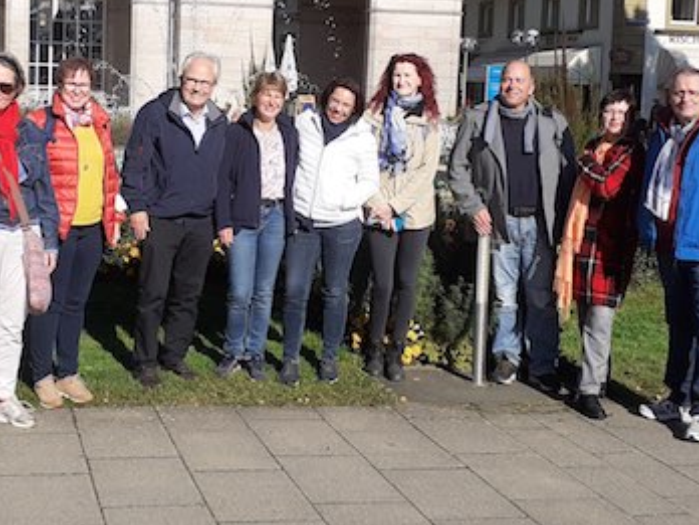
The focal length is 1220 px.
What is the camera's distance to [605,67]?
40967 millimetres

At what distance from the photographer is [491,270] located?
807 cm

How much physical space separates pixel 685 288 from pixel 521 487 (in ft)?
5.65

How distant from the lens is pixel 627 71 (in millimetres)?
40834

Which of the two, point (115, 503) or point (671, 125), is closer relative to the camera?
point (115, 503)

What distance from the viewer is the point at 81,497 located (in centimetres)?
531

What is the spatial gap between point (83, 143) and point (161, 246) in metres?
0.78

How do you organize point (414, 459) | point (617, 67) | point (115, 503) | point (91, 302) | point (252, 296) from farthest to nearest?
point (617, 67) → point (91, 302) → point (252, 296) → point (414, 459) → point (115, 503)

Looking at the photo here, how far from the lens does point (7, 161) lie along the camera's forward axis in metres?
6.03

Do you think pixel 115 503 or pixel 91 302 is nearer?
pixel 115 503

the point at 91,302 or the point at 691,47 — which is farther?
the point at 691,47

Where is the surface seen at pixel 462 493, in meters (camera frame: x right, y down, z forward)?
(0.51, 1.05, 5.74)

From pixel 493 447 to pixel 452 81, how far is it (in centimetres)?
2153

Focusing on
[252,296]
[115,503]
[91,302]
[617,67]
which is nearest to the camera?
[115,503]

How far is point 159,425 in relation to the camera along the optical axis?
21.3ft

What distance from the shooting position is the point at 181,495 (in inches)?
214

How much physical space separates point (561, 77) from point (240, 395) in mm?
6716

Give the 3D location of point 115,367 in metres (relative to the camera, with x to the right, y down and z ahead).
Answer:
(-1.46, 0.65, 7.58)

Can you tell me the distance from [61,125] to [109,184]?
1.43ft

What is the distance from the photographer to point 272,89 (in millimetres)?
7213

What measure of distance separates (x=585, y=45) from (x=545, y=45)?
2.30 m

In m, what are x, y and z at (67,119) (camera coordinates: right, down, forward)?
(-1.53, -0.77, 6.50)

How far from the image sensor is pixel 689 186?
6782mm
